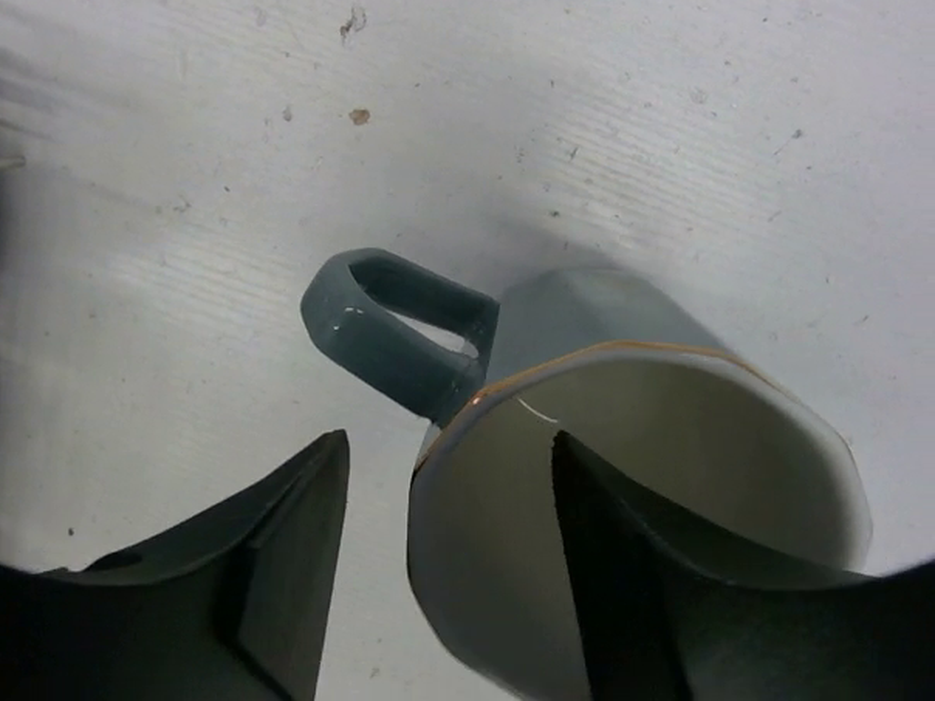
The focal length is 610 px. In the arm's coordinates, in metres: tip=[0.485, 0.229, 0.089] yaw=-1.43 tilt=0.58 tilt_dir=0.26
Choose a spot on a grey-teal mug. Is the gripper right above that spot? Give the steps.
Grey-teal mug: pixel (585, 352)
Spot straight below the gripper: (446, 412)
Error right in the image ≈ 0.027 m
Error up in the image ≈ 0.028 m
Image right, in the arm's axes = (cos(yaw), sin(yaw)) = (cos(-1.43), sin(-1.43)) = (0.140, -0.990)
Image up, in the arm's axes = (-sin(yaw), cos(yaw)) = (0.990, 0.140)
Move = error right × image right + error up × image up = 0.027 × (0.140, -0.990) + 0.028 × (0.990, 0.140) = (0.032, -0.023) m
New position = tip + move = (0.485, 0.229) + (0.032, -0.023) = (0.517, 0.206) m
Distance to move = √(0.032² + (-0.023)²) = 0.039 m
Lined up (within 0.02 m)? 0.039 ≥ 0.02, so no
